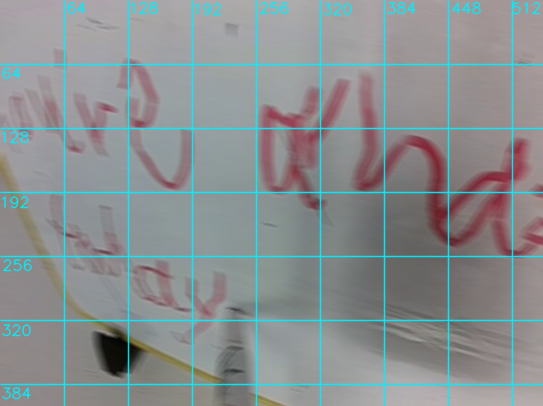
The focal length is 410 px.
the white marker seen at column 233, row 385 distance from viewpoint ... 104 mm
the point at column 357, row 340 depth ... 135 mm
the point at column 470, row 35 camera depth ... 70 mm
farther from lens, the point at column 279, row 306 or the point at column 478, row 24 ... the point at column 279, row 306
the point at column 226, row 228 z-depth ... 133 mm
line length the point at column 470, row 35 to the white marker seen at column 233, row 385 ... 103 mm
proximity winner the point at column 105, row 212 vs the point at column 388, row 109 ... the point at column 388, row 109
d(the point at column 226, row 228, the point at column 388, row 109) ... 68 mm
